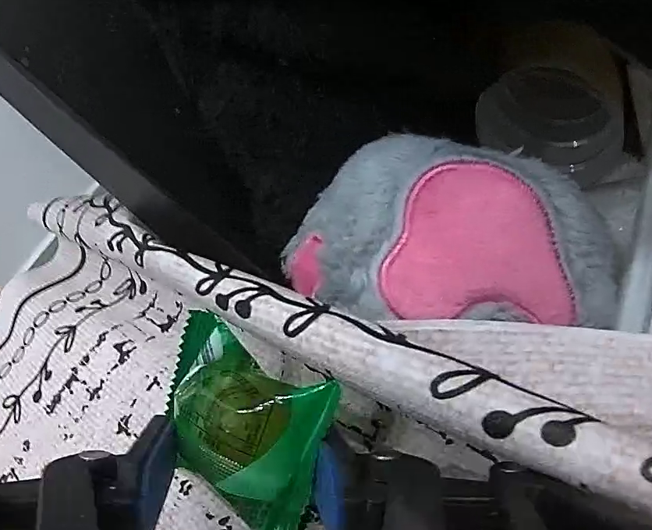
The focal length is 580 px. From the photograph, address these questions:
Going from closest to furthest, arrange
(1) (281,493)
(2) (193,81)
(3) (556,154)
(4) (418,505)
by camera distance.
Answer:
1. (4) (418,505)
2. (1) (281,493)
3. (2) (193,81)
4. (3) (556,154)

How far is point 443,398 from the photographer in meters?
0.110

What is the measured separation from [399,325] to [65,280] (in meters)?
0.215

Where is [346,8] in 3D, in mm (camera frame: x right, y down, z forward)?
(8, -74, 159)

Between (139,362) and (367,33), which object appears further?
(139,362)

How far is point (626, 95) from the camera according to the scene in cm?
20.8

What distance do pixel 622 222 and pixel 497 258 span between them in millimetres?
71

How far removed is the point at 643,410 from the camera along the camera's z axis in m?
0.117

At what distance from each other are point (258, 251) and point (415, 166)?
0.062 metres

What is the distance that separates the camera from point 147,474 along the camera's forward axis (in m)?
0.099

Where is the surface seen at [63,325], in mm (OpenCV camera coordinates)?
(-121, 28, 251)

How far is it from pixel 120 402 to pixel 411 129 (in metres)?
0.146

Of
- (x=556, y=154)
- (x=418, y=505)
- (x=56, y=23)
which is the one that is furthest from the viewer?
(x=556, y=154)

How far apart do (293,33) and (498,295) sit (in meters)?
0.097

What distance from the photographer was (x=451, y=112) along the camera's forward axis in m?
0.202

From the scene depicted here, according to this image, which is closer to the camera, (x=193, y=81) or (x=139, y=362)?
(x=193, y=81)

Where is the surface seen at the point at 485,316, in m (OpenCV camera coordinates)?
(0.039, 0.012, 0.139)

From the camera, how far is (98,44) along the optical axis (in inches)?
6.61

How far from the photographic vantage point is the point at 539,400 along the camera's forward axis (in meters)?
0.101

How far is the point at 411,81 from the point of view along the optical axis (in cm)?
18.4

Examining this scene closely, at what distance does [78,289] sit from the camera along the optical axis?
279 millimetres

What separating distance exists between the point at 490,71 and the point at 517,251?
0.286 feet

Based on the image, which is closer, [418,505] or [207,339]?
[418,505]
